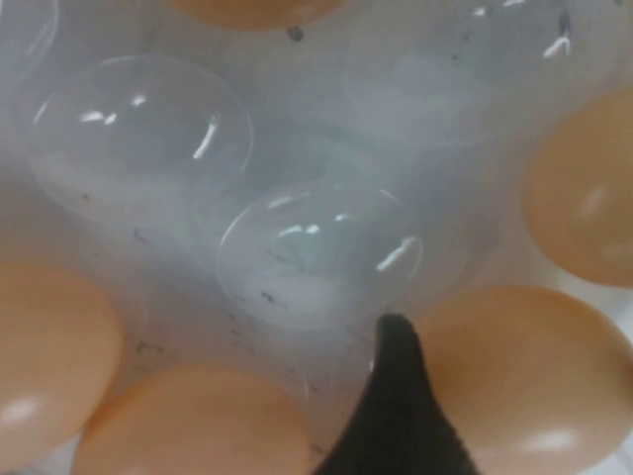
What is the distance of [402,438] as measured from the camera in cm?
7.1

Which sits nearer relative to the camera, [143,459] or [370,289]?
[143,459]

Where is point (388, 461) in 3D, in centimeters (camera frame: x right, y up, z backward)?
(0.9, -2.4, -6.5)

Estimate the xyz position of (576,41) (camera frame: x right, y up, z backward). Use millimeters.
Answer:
(64, 49, -145)

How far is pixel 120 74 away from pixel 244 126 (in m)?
0.031

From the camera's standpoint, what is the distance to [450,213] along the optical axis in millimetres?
157

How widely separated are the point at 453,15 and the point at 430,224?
0.168ft

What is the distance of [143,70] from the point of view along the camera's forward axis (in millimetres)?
144

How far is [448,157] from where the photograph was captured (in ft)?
0.500

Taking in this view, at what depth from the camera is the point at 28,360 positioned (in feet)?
0.424

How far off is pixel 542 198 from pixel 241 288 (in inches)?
3.10

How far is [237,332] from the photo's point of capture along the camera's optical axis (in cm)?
16.4

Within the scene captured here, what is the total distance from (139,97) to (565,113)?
10.5 cm

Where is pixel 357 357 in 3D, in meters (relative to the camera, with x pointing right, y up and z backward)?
(0.014, -0.032, -0.167)

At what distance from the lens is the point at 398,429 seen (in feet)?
0.241

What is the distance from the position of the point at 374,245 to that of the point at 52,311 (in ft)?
0.262

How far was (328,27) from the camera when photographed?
0.143 meters

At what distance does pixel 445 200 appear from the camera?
0.156 metres

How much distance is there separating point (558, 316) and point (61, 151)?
0.121m
